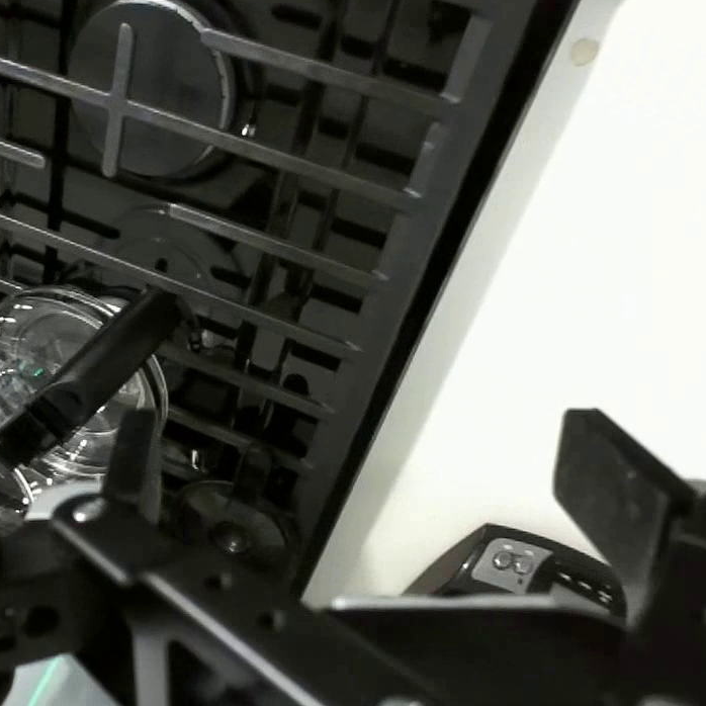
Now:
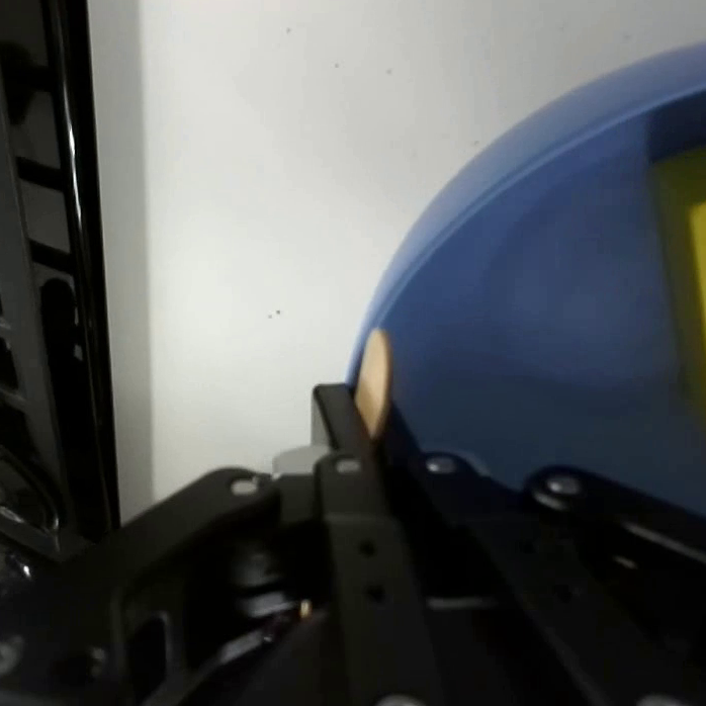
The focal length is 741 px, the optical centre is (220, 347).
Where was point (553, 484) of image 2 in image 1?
on the gripper
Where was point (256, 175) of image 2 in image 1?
[566, 319]
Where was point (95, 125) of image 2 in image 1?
[444, 276]
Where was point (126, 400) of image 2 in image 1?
[371, 469]
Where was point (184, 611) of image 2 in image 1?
on the gripper
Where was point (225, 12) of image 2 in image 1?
[583, 225]
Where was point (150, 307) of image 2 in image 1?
[431, 400]
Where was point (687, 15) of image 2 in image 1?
out of view
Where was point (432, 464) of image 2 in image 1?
on the gripper
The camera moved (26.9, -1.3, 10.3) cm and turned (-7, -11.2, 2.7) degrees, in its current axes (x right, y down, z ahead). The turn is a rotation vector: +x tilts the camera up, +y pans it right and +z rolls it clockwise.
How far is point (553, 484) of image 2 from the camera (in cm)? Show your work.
Same point in image 1: it moves with the camera, so can't triangulate
Depth by eye ≈ 12.0 cm
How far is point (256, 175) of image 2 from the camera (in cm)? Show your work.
Same point in image 1: (566, 319)
Lens distortion: small
Without the rotation = (566, 319) rotated by (7, 11.2, -2.7) degrees = (766, 196)
Parallax in x = 766 - 256 = 510 px
Pixels from centre = 766 - 220 = 546 px
Depth = (focal length · move right - pixels from centre · move ahead) / parallax = (741 · 26.9 - 546 · 10.3) / 510 = (19932.9 - 5623.8) / 510 = 14309.1 / 510 = 28.1 cm
